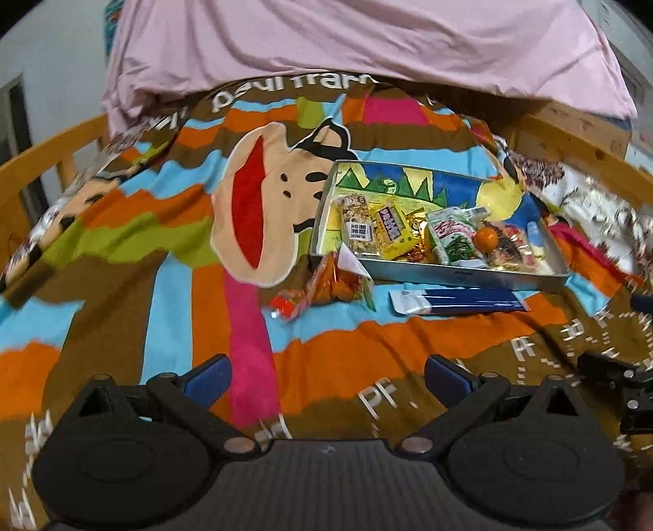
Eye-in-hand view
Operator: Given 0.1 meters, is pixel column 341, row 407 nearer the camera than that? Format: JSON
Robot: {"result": false}
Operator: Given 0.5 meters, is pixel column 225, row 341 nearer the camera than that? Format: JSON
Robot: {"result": true}
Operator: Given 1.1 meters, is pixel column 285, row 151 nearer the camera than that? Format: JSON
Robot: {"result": true}
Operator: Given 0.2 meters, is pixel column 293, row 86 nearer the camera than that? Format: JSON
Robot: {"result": false}
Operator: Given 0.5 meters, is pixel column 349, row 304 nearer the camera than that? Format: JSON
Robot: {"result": true}
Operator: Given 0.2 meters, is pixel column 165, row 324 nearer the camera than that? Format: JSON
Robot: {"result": false}
